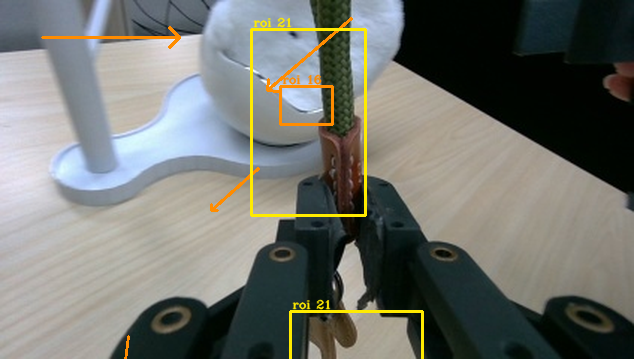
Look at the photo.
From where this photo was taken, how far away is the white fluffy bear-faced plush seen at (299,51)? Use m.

0.250

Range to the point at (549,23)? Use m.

0.143

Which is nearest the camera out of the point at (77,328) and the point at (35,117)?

point at (77,328)

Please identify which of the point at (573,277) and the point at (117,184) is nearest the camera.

point at (117,184)

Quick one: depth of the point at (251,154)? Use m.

0.275

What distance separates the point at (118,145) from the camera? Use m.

0.249

